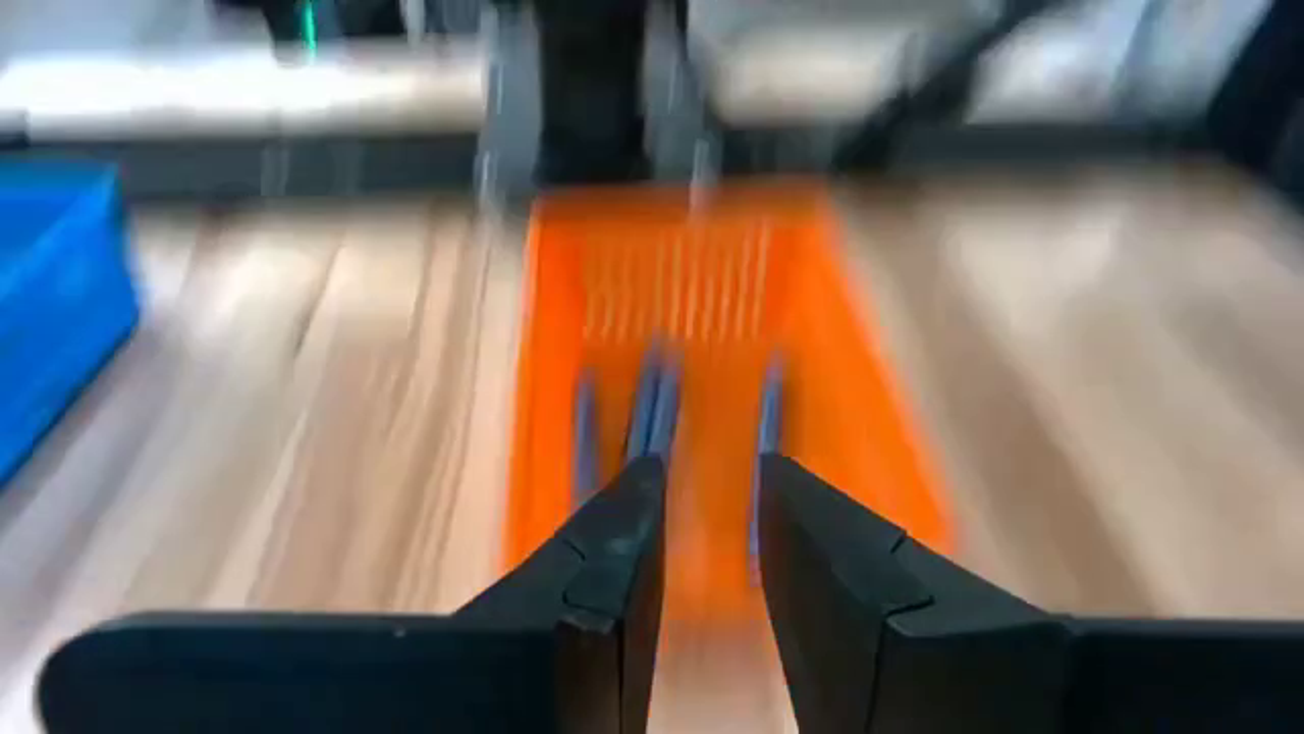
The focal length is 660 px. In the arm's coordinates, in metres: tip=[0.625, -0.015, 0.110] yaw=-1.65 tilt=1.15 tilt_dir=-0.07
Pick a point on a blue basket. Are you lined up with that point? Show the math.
Blue basket: pixel (70, 308)
Spot straight below the gripper: (699, 715)
Error right in the image ≈ -0.236 m
Error up in the image ≈ 0.130 m
Image right, in the arm's axes = (cos(yaw), sin(yaw)) = (cos(-1.65), sin(-1.65)) = (-0.079, -0.997)
Image up, in the arm's axes = (-sin(yaw), cos(yaw)) = (0.997, -0.079)
Move = error right * image right + error up * image up = -0.236 * (-0.079, -0.997) + 0.130 * (0.997, -0.079) = (0.148, 0.225) m
Target = tip + move = (0.625, -0.015) + (0.148, 0.225) = (0.773, 0.210) m
Distance to move = sqrt(0.148^2 + 0.225^2) = 0.269 m
Lined up (within 0.02 m)? 0.269 >= 0.02, so no
